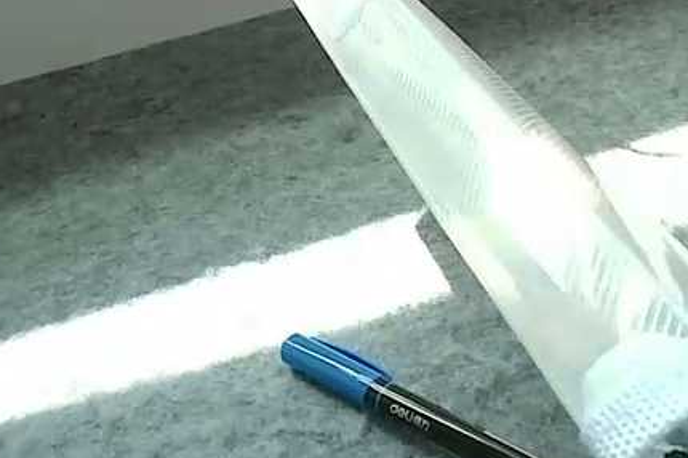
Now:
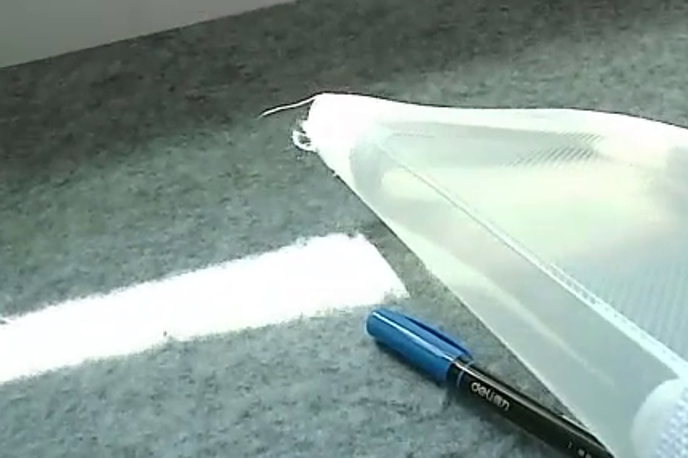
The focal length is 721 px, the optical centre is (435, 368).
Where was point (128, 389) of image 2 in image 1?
[28, 439]
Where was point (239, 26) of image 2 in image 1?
[144, 60]
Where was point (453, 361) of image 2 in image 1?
[370, 384]
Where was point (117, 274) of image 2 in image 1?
[17, 319]
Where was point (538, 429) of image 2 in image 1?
[461, 448]
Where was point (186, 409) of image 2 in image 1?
[91, 455]
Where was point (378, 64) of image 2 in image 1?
[288, 90]
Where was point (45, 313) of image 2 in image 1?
out of view
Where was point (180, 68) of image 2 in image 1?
[83, 104]
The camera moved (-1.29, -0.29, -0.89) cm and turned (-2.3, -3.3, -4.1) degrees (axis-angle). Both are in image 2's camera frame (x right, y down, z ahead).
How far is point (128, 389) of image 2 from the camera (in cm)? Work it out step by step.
Match in image 1: (28, 439)
Lens distortion: small
Without the rotation = (28, 439) rotated by (2.3, 3.3, 4.1) degrees = (79, 381)
Disparity in x = 79 - 128 = -49 px
Pixels from centre = 79 - 435 = -356 px
Depth = (focal length * move right - pixels from centre * move ahead) / disparity = (721 * (-1.29) - (-356) * (-0.89)) / (-49) = (-930.09 - 316.84) / (-49) = -1246.93 / (-49) = 25.4 cm
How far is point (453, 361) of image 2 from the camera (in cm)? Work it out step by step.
Match in image 1: (370, 384)
Lens distortion: small
Without the rotation = (370, 384) rotated by (2.3, 3.3, 4.1) degrees = (412, 352)
Disparity in x = 412 - 453 = -41 px
Pixels from centre = 412 - 435 = -23 px
Depth = (focal length * move right - pixels from centre * move ahead) / disparity = (721 * (-1.29) - (-23) * (-0.89)) / (-41) = (-930.09 - 20.47) / (-41) = -950.56 / (-41) = 23.2 cm
